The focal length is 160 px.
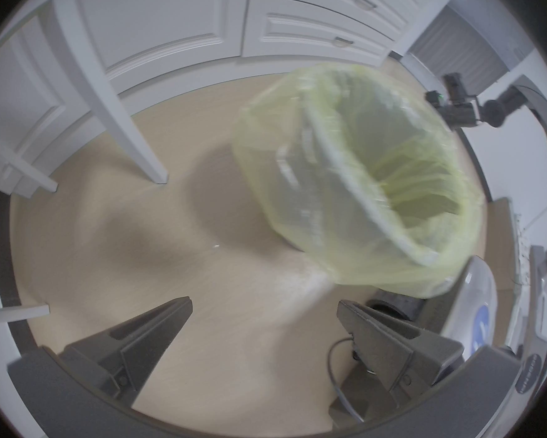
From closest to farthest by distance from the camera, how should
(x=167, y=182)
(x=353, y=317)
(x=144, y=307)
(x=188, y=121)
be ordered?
(x=353, y=317) < (x=144, y=307) < (x=167, y=182) < (x=188, y=121)

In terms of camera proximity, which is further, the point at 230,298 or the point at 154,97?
the point at 154,97

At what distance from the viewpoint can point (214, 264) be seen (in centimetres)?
27.5

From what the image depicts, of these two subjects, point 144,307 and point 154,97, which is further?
point 154,97

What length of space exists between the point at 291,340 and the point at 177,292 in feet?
0.780

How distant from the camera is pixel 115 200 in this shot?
0.824 ft

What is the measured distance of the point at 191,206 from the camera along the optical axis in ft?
0.951

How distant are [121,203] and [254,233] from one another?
293mm

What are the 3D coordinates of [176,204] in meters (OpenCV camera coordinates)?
(-0.189, -0.029, 0.283)

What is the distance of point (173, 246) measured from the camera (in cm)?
26.4

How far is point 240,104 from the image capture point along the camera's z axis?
380 mm

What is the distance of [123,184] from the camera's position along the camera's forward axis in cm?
26.2

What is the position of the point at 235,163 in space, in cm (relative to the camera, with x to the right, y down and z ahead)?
(-8.2, -12.1, 33.2)

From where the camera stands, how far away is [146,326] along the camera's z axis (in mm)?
48

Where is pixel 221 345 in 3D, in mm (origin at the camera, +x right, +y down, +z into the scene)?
(-94, 235, 241)

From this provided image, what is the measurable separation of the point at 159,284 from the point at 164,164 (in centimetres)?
24.8

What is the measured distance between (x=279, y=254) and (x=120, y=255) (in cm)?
31.9

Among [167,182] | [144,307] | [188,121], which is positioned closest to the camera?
[144,307]

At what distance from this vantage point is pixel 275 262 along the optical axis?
0.992ft

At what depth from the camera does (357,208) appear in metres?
0.100

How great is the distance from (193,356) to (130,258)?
223mm

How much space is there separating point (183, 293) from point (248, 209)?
203 mm
